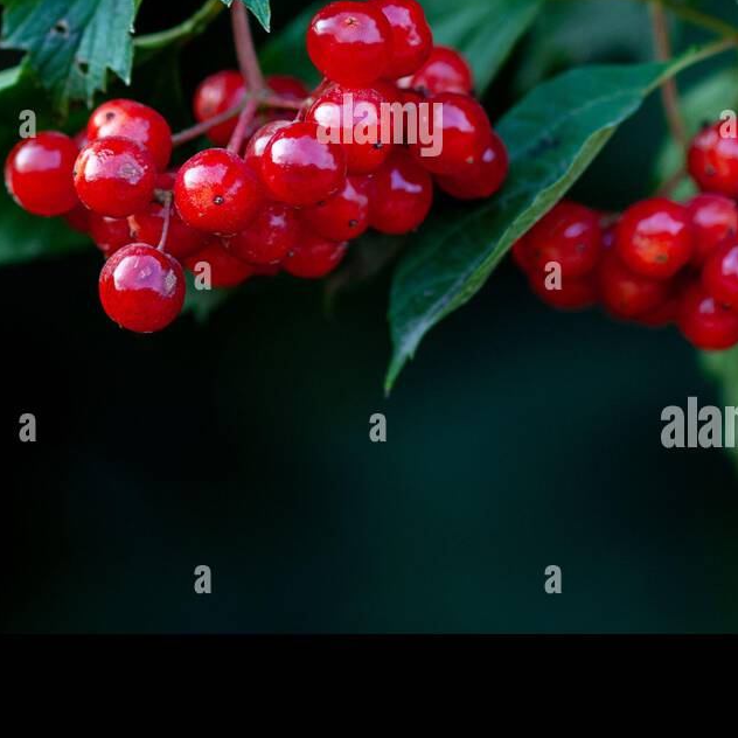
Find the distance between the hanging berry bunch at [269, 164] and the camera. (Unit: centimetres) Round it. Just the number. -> 24
